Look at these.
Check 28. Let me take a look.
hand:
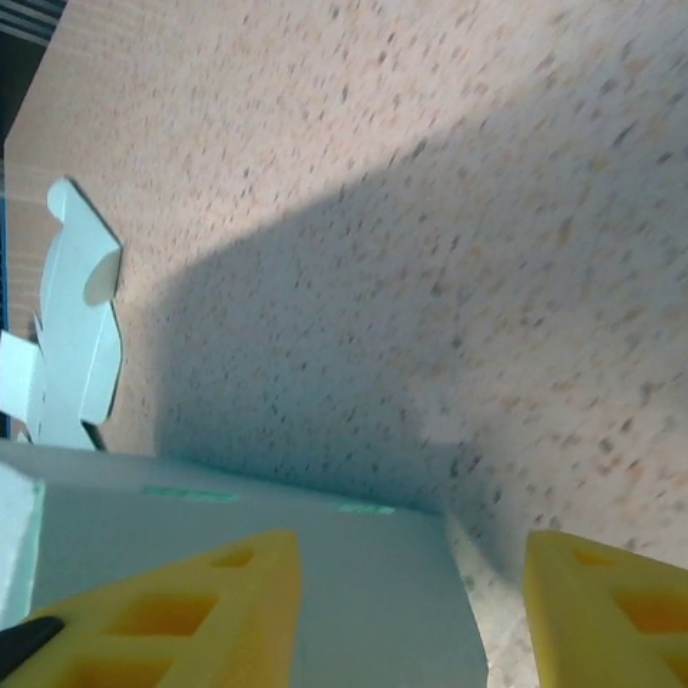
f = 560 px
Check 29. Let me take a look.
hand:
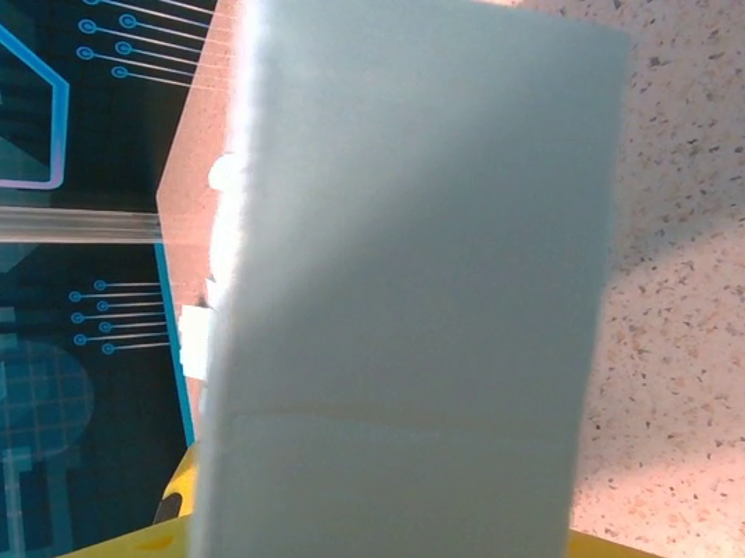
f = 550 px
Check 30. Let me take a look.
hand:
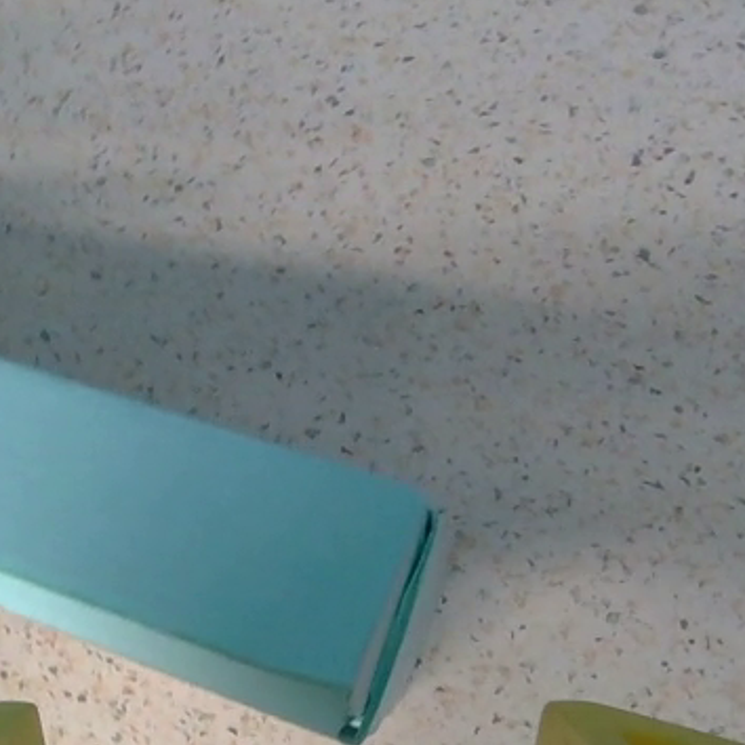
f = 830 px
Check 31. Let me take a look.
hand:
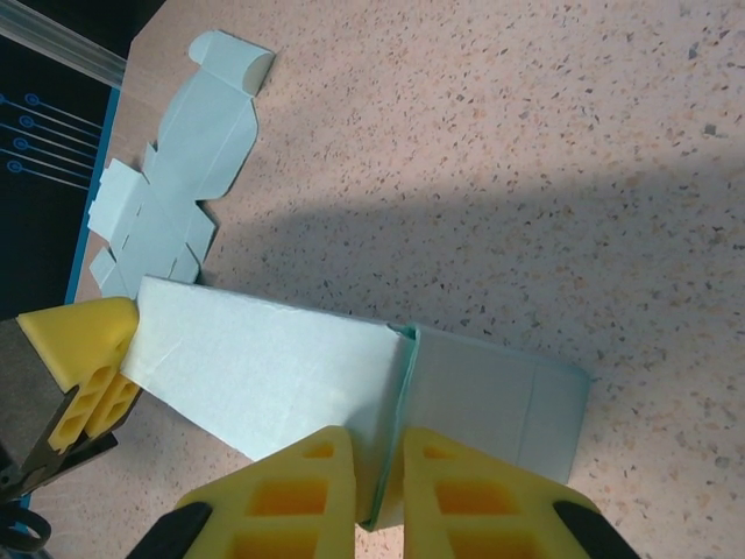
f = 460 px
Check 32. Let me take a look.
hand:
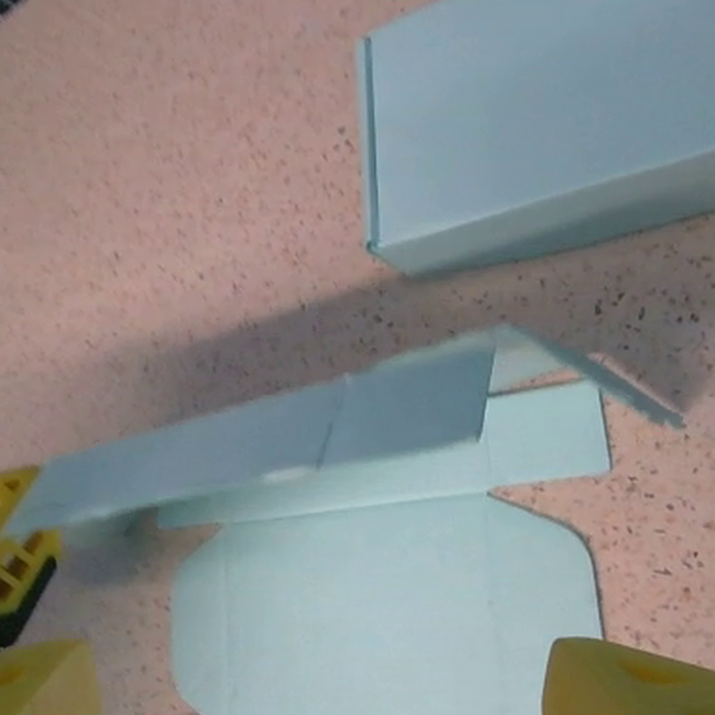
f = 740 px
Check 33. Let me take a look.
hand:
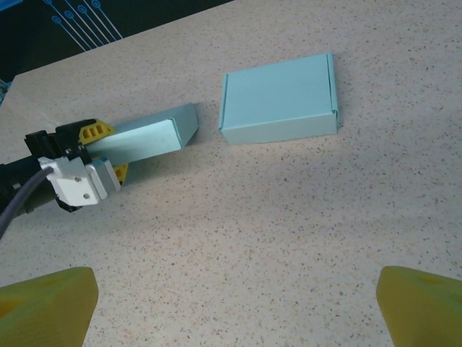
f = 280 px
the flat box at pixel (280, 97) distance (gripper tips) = 31.3 cm
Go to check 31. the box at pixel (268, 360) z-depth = 11.6 cm
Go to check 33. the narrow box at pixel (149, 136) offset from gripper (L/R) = left: 10.7 cm
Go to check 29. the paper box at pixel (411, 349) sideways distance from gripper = right: 0.6 cm
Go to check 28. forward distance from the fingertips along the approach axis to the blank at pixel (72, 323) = 33.7 cm
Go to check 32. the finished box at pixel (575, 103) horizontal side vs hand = right
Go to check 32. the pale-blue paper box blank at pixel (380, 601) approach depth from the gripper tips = 17.5 cm
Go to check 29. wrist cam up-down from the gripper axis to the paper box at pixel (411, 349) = up: 4.6 cm
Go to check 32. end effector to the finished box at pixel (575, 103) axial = 20.9 cm
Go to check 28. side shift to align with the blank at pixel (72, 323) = left: 26.5 cm
